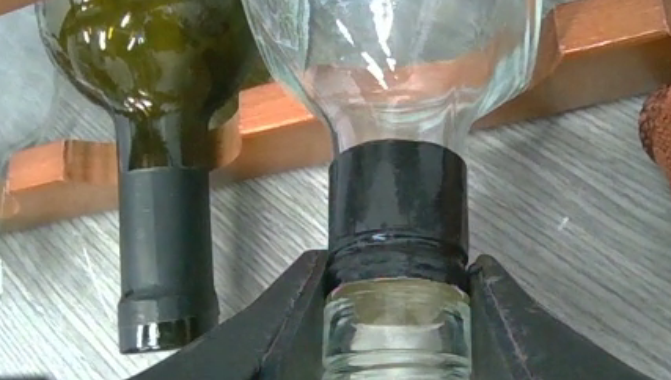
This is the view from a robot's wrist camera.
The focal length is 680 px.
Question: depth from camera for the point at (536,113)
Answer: 7.9 inches

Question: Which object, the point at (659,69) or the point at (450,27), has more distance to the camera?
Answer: the point at (659,69)

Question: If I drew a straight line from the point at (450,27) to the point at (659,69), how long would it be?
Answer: 3.0 inches

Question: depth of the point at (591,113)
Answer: 7.8 inches

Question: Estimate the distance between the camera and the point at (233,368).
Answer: 3.4 inches

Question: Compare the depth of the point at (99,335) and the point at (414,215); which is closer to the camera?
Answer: the point at (414,215)

